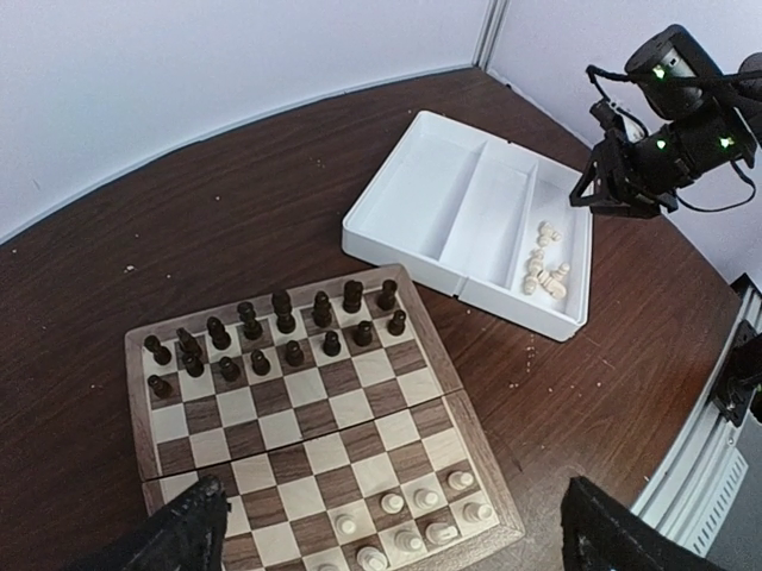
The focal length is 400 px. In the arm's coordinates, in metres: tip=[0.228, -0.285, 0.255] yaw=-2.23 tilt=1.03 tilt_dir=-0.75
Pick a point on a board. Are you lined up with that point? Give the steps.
Board: at (307, 443)
Going straight down, the gripper lands at: (354, 525)
Gap right in the image ≈ -0.041 m
Gap up in the image ≈ 0.064 m
Image right, in the arm's axes = (cos(yaw), sin(yaw)) = (cos(-2.23), sin(-2.23)) = (-0.612, -0.790)
Image up, in the arm's axes = (-sin(yaw), cos(yaw)) = (0.790, -0.612)
Move = gap right · image right + gap up · image up = -0.041 · (-0.612, -0.790) + 0.064 · (0.790, -0.612) = (0.076, -0.007) m
New position = tip + move = (0.228, -0.285) + (0.076, -0.007) = (0.304, -0.292) m
Length of the move = √(0.076² + (-0.007)²) = 0.076 m
Lined up (within 0.02 m)? 0.076 ≥ 0.02, so no
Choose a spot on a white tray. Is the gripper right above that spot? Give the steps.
White tray: at (454, 208)
Going straight down, the gripper lands at: (354, 525)
Gap right in the image ≈ 0.105 m
Gap up in the image ≈ 0.362 m
Image right, in the arm's axes = (cos(yaw), sin(yaw)) = (cos(-2.23), sin(-2.23)) = (-0.612, -0.790)
Image up, in the arm's axes = (-sin(yaw), cos(yaw)) = (0.790, -0.612)
Move = gap right · image right + gap up · image up = 0.105 · (-0.612, -0.790) + 0.362 · (0.790, -0.612) = (0.222, -0.304) m
New position = tip + move = (0.228, -0.285) + (0.222, -0.304) = (0.450, -0.589) m
Length of the move = √(0.222² + (-0.304)²) = 0.376 m
Lined up (within 0.02 m)? 0.376 ≥ 0.02, so no
